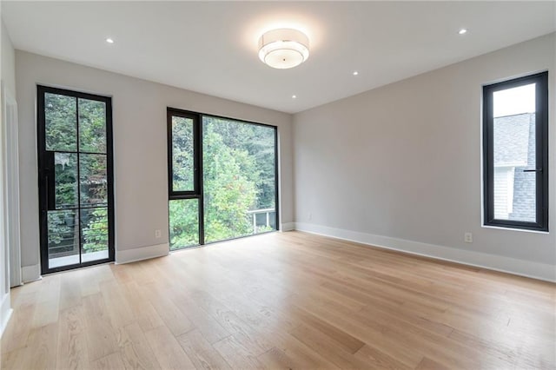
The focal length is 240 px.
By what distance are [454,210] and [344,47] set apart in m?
2.69

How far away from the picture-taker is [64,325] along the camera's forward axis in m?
2.02

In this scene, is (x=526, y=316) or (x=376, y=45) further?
(x=376, y=45)

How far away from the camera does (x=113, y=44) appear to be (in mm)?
2777

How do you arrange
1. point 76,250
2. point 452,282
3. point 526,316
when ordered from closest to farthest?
point 526,316, point 452,282, point 76,250

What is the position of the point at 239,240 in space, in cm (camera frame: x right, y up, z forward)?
(-77, -110, 480)

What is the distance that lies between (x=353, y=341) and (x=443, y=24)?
3.11 metres

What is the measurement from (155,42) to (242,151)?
133 inches

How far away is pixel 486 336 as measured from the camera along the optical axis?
70.2 inches

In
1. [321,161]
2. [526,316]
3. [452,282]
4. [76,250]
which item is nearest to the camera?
[526,316]

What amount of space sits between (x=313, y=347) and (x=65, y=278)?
316cm

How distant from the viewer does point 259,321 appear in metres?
2.03

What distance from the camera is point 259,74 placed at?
3.61 meters

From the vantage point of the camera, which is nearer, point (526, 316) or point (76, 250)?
point (526, 316)

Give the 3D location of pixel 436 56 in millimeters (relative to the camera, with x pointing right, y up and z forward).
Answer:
(2059, 1676, 3139)

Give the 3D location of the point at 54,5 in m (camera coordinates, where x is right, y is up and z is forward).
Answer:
(-2.01, 1.61, 2.17)

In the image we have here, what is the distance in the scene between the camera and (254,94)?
14.6ft

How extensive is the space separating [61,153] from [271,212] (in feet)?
12.8

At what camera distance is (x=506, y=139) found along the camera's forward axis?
10.1 feet

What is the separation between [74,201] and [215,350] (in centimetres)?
295

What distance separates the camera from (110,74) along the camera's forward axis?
11.4ft

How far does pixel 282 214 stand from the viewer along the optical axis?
5699 millimetres
